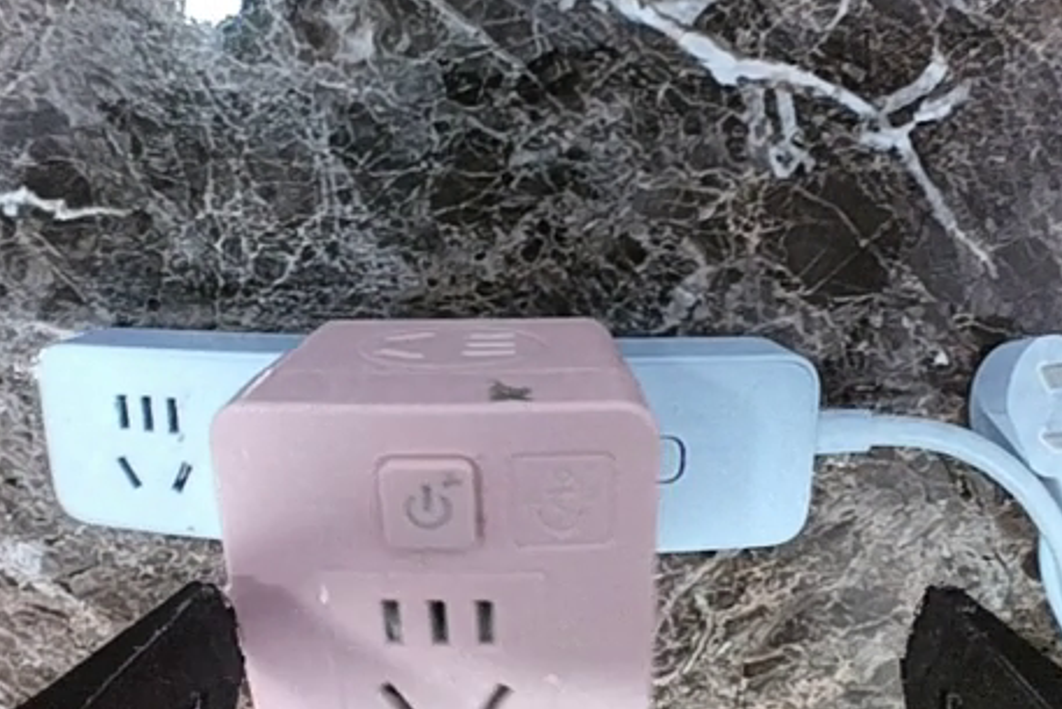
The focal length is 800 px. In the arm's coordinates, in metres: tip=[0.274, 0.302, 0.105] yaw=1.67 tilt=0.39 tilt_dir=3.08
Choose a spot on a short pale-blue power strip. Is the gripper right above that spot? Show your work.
Short pale-blue power strip: pixel (721, 438)
Going straight down, the gripper lands at: (574, 625)
Error right in the picture ≈ 0.034 m
Error up in the picture ≈ 0.007 m
Picture right, in the arm's axes = (cos(yaw), sin(yaw)) = (cos(1.67), sin(1.67)) = (-0.099, 0.995)
Picture up, in the arm's axes = (-sin(yaw), cos(yaw)) = (-0.995, -0.099)
Move = error right × picture right + error up × picture up = 0.034 × (-0.099, 0.995) + 0.007 × (-0.995, -0.099) = (-0.010, 0.033) m
New position = tip + move = (0.274, 0.302) + (-0.010, 0.033) = (0.264, 0.335) m
Length of the move = √((-0.010)² + 0.033²) = 0.034 m
Lined up (within 0.02 m)? 0.034 ≥ 0.02, so no
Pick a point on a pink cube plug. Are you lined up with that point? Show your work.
Pink cube plug: pixel (447, 542)
Going straight down, the gripper lands at: (574, 625)
Error right in the picture ≈ -0.017 m
Error up in the picture ≈ 0.013 m
Picture right, in the arm's axes = (cos(yaw), sin(yaw)) = (cos(1.67), sin(1.67)) = (-0.099, 0.995)
Picture up, in the arm's axes = (-sin(yaw), cos(yaw)) = (-0.995, -0.099)
Move = error right × picture right + error up × picture up = -0.017 × (-0.099, 0.995) + 0.013 × (-0.995, -0.099) = (-0.011, -0.018) m
New position = tip + move = (0.274, 0.302) + (-0.011, -0.018) = (0.263, 0.284) m
Length of the move = √((-0.011)² + (-0.018)²) = 0.021 m
Lined up (within 0.02 m)? 0.021 ≥ 0.02, so no
